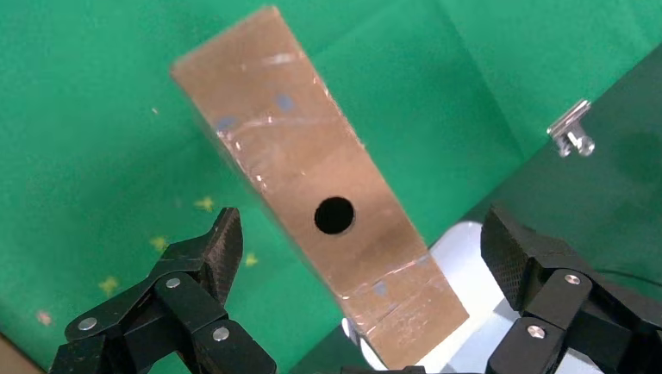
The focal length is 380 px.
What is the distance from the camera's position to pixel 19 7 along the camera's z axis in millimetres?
310

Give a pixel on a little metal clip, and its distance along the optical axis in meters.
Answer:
[571, 133], 0.507 meters

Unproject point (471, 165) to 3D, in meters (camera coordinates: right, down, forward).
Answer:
(0.176, -0.026, 0.468)

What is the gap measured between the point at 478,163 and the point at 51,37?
1.502 feet

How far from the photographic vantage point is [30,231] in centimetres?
32.8

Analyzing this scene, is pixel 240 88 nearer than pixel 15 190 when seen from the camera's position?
Yes

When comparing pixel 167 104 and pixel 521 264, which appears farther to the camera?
pixel 167 104

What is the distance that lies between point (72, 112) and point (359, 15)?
29.0 cm

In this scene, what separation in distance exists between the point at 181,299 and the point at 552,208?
0.601 meters

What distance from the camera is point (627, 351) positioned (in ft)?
0.306

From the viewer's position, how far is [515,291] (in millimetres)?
126

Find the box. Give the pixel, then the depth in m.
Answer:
(315, 195), 0.162 m

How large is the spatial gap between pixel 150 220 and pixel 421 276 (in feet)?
0.922

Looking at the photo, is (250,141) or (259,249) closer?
(250,141)

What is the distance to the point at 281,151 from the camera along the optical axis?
0.157 m

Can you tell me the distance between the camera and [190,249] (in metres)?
0.125

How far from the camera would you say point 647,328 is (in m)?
0.088

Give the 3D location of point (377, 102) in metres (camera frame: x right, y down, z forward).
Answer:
(0.052, -0.094, 0.418)

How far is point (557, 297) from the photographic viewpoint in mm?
96
